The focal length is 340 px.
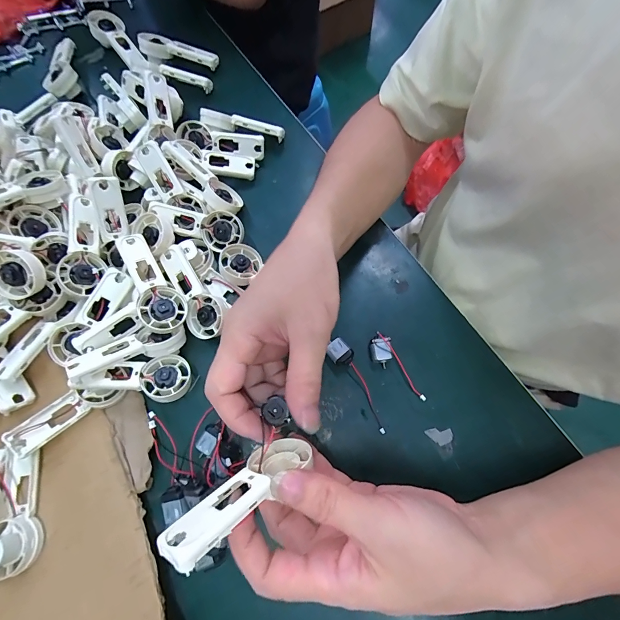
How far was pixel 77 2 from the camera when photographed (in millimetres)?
453

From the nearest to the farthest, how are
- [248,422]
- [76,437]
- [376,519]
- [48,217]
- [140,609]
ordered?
[376,519], [248,422], [140,609], [76,437], [48,217]

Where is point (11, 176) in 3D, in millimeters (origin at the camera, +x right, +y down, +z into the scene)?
(-271, -121, 313)

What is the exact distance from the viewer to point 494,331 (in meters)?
0.337

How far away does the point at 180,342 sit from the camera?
12.02 inches

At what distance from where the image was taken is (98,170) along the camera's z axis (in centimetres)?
35.3

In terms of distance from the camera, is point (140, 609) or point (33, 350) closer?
point (140, 609)

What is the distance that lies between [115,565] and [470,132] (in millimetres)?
452

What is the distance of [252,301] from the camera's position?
0.214m

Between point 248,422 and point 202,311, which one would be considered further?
point 202,311

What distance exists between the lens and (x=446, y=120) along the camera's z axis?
319 mm

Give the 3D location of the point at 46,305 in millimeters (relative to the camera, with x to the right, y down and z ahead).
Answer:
(-231, -4, 303)

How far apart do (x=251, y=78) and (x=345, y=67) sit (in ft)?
3.813

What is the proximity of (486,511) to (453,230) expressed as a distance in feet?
0.835

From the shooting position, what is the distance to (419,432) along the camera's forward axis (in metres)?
0.302

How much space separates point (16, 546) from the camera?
254 millimetres

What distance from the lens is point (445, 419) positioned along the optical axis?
304 mm

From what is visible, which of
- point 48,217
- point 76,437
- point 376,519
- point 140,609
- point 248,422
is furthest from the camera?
point 48,217

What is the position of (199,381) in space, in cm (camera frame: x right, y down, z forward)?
(-10.1, 6.6, 31.7)

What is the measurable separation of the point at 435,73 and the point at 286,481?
32.6cm

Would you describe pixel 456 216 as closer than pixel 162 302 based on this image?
No

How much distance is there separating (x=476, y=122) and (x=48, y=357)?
0.422m

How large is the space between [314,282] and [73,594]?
290 millimetres
